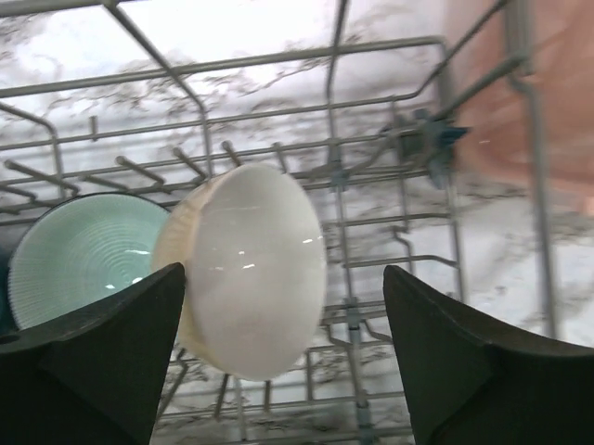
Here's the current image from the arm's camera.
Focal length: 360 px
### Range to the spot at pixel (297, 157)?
Roughly 29.5 centimeters

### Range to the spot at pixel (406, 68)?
Roughly 29.1 centimeters

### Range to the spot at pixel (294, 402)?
Roughly 29.9 centimeters

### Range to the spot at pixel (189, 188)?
Roughly 29.7 centimeters

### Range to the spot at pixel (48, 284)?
Roughly 23.4 centimeters

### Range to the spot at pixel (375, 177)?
Roughly 29.3 centimeters

